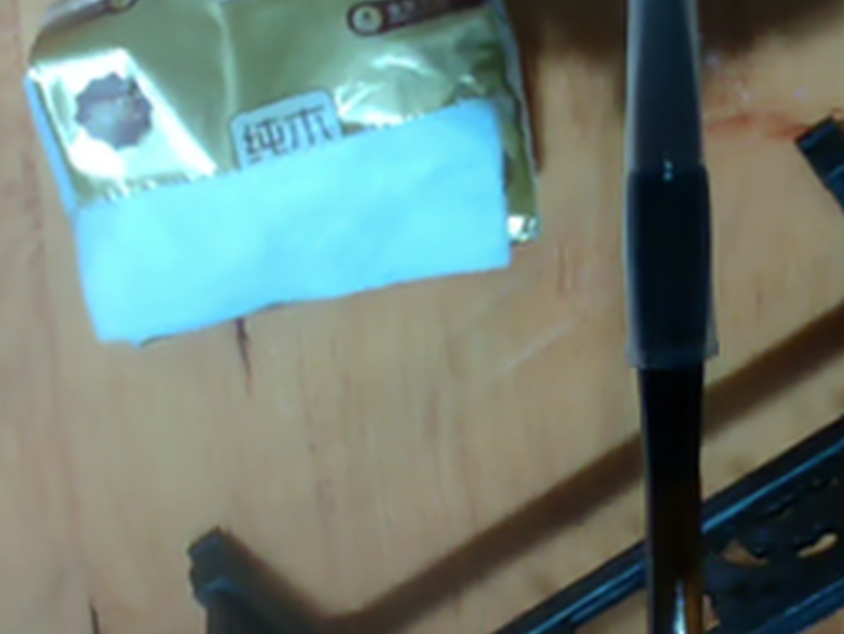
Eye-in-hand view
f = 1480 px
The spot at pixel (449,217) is 56 mm above the table.
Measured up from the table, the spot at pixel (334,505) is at 0 mm.
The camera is 416 mm above the table.
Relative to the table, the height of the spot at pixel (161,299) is 56 mm.
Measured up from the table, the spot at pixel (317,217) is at 58 mm.
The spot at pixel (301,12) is 50 mm above the table.
